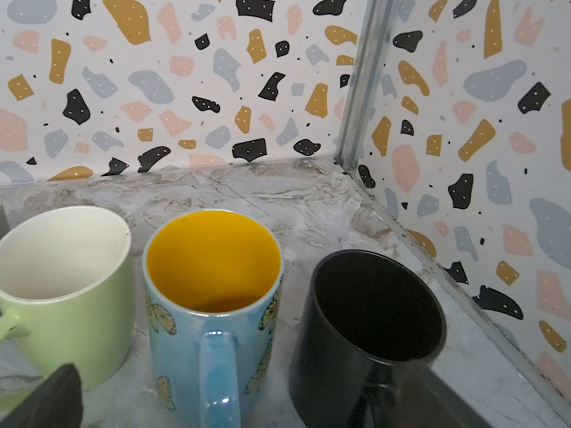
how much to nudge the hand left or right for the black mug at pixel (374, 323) It comes to 9.9 cm right.
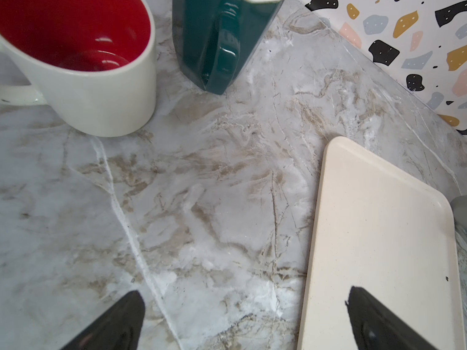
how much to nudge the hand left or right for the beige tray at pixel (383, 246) It comes to 18.5 cm right.
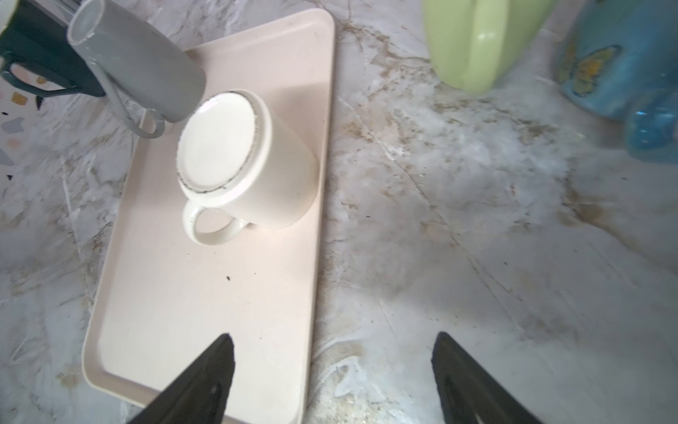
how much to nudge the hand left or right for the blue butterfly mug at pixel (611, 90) It comes to 16.1 cm right.
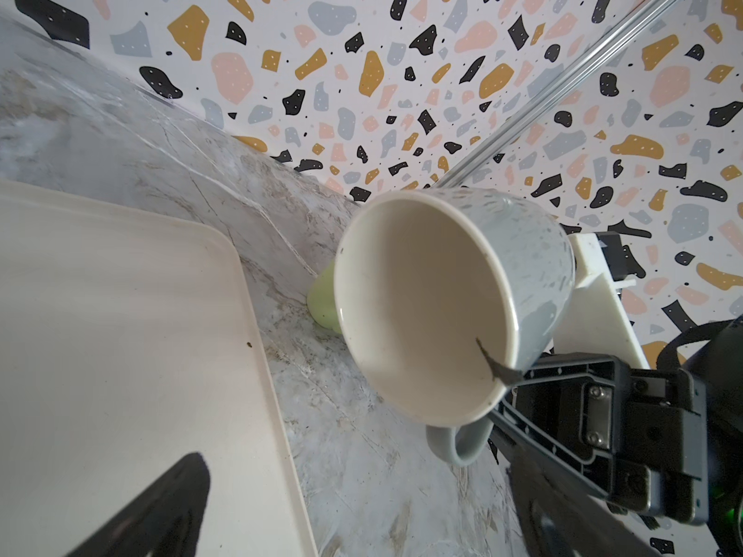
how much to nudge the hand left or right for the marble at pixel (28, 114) It comes to 27.8 cm left.
